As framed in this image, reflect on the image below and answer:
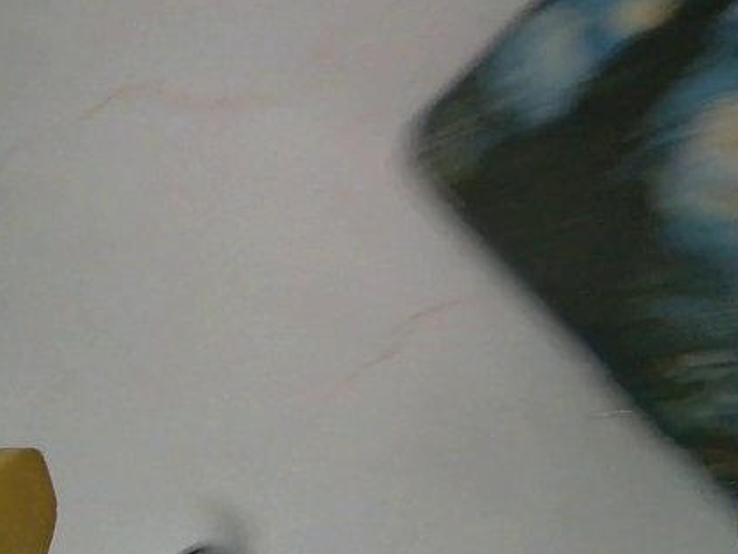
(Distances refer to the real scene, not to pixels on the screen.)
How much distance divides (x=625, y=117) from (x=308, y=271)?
0.135 meters

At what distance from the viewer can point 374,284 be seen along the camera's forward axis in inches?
9.98

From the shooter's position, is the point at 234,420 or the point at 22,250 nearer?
the point at 234,420

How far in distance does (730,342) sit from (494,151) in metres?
0.069

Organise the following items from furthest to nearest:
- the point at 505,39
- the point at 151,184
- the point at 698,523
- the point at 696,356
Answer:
the point at 151,184 → the point at 698,523 → the point at 505,39 → the point at 696,356

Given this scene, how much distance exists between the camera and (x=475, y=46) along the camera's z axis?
25.3 centimetres

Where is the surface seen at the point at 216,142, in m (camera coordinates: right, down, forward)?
(-0.061, -0.054, 0.278)

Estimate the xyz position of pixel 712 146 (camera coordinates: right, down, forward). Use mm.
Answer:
(79, -30, 156)

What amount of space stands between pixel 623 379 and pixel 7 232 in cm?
26.1

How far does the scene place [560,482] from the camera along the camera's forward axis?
229mm

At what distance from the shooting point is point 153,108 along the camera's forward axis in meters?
0.288

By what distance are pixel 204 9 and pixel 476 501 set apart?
22.2 cm

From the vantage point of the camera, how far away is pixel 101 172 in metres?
0.291

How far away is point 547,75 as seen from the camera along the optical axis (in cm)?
16.9

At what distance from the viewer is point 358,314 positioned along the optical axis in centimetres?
25.4

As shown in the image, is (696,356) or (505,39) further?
(505,39)

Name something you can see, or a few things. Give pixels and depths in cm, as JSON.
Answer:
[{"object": "table", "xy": [177, 257], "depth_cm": 27.7}, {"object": "blue painted tin", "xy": [710, 202], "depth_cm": 15.5}]

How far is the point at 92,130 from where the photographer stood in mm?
295
